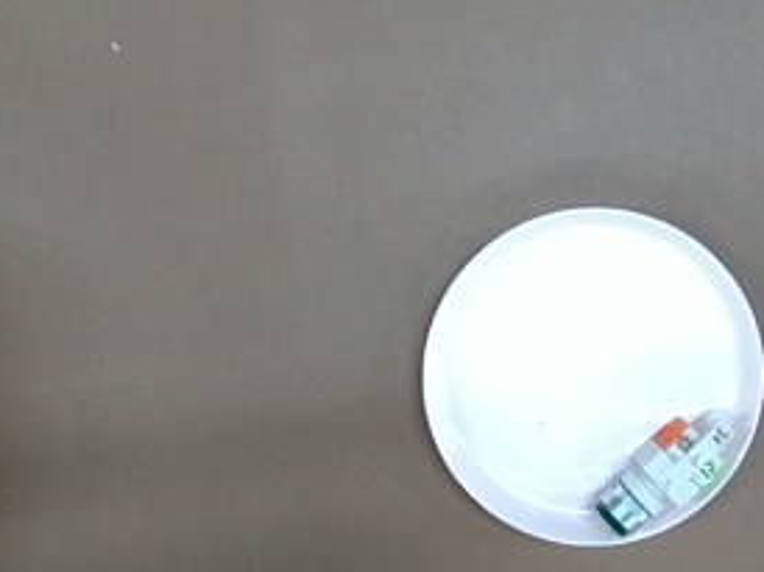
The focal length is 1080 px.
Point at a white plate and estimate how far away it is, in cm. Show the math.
Location: (592, 330)
Endpoints: (425, 378), (762, 378)
Span in the image = 762 - 425 = 337 px
Actual span ≈ 18.4 cm
Distance from the camera = focal length × actual span / span in the image = 1080 × 18.4 / 337 = 59.0 cm
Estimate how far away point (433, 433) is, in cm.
60.9
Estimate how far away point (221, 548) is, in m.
0.619
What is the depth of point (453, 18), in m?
0.589
